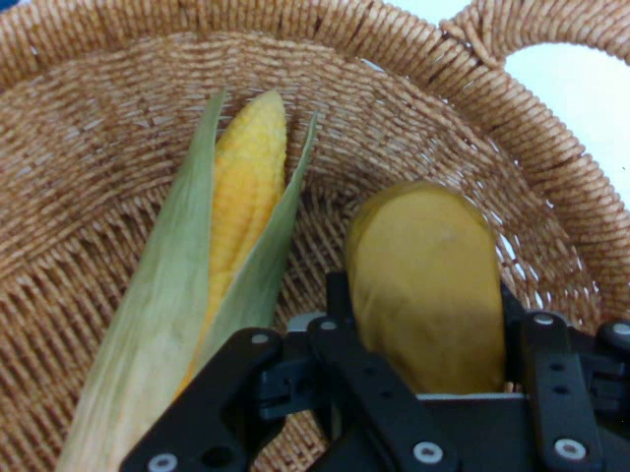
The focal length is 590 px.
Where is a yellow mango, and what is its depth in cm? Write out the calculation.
Pixel: (423, 286)
Endpoints: (351, 297), (499, 282)
Size in the image = sqrt((499 - 351)^2 + (297 - 282)^2) = 149 px
Real size ≈ 4.0 cm
Distance = focal length * real size / size in the image = 590 * 4.0 / 149 = 15.8 cm
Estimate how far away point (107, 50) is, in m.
0.191
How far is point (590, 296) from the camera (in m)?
0.193
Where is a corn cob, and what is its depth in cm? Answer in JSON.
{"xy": [240, 187], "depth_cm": 19.8}
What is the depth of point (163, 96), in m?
0.215
